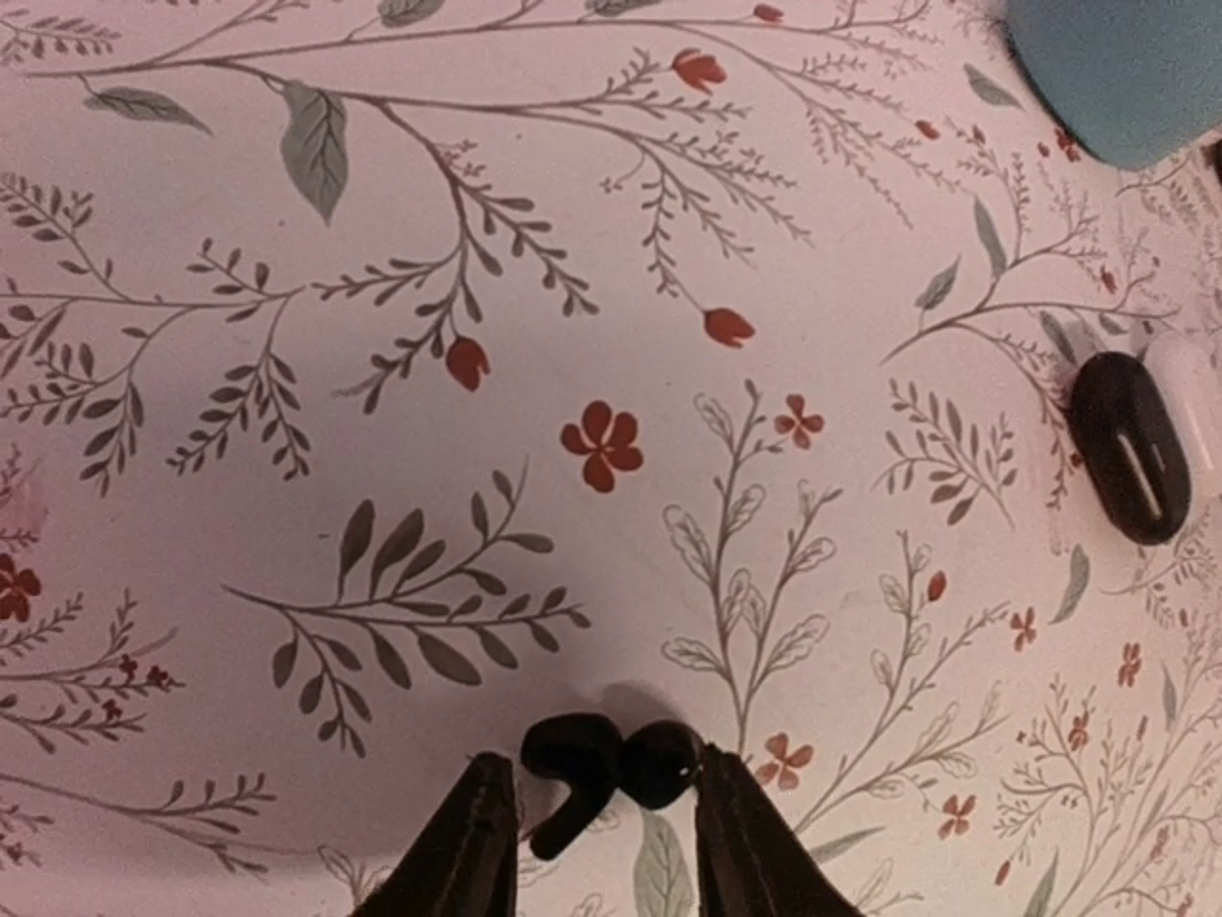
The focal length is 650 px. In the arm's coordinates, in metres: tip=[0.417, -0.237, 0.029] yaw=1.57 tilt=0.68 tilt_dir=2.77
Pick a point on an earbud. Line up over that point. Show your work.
Earbud: at (566, 751)
Spot straight below the gripper: (582, 753)
Offset right in the picture ≈ -0.003 m
Offset up in the picture ≈ 0.000 m
Picture right, in the arm's axes = (cos(yaw), sin(yaw)) = (cos(1.57), sin(1.57)) = (0.001, 1.000)
Picture up, in the arm's axes = (-sin(yaw), cos(yaw)) = (-1.000, 0.001)
Move = offset right · picture right + offset up · picture up = -0.003 · (0.001, 1.000) + 0.000 · (-1.000, 0.001) = (0.000, -0.003) m
New position = tip + move = (0.417, -0.237) + (0.000, -0.003) = (0.417, -0.240) m
Distance to move = √(0.000² + (-0.003)²) = 0.003 m
Lined up before moving (within 0.02 m)? 0.003 < 0.02, so yes
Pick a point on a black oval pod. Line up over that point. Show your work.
Black oval pod: at (1131, 444)
Spot straight below the gripper: (582, 753)
Offset right in the picture ≈ 0.163 m
Offset up in the picture ≈ 0.063 m
Picture right, in the arm's axes = (cos(yaw), sin(yaw)) = (cos(1.57), sin(1.57)) = (0.001, 1.000)
Picture up, in the arm's axes = (-sin(yaw), cos(yaw)) = (-1.000, 0.001)
Move = offset right · picture right + offset up · picture up = 0.163 · (0.001, 1.000) + 0.063 · (-1.000, 0.001) = (-0.063, 0.163) m
New position = tip + move = (0.417, -0.237) + (-0.063, 0.163) = (0.354, -0.074) m
Distance to move = √((-0.063)² + 0.163²) = 0.175 m
Lined up before moving (within 0.02 m)? 0.175 ≥ 0.02, so no
